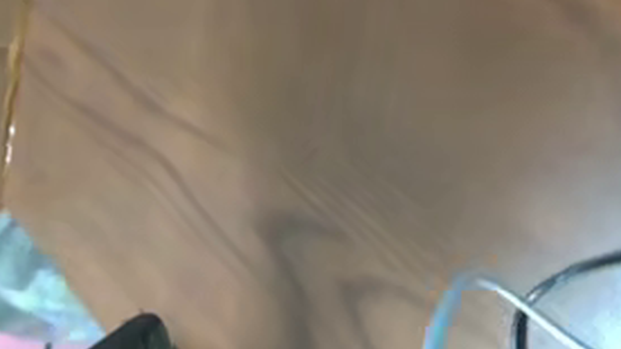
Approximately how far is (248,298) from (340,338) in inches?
4.20

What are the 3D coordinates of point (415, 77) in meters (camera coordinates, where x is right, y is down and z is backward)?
(0.064, -0.058, -0.433)

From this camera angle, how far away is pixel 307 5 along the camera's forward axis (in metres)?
0.504

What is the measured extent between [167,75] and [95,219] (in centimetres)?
20.2

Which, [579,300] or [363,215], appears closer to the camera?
[579,300]

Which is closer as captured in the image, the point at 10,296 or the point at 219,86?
the point at 219,86

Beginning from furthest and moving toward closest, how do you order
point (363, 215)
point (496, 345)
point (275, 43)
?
point (275, 43) > point (363, 215) > point (496, 345)

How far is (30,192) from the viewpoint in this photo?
91.1cm

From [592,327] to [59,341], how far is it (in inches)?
38.01

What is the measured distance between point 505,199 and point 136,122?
0.415 m

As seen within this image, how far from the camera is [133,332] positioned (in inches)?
3.72

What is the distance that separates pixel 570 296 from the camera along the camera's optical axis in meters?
0.364

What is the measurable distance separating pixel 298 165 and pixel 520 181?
0.614 feet

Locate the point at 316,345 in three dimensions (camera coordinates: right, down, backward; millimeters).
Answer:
(7, 119, -527)

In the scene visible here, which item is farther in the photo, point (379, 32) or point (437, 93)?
point (379, 32)

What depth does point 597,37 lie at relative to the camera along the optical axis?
0.338 m

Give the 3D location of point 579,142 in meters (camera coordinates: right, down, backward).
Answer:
(0.135, -0.015, -0.352)

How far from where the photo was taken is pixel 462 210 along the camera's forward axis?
0.414 metres

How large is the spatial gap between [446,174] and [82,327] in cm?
88.6

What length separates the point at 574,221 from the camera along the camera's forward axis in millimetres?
358

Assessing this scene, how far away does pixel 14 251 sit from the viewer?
1.048 meters

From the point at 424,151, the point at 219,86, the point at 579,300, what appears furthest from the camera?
the point at 219,86

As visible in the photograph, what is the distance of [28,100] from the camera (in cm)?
90.0
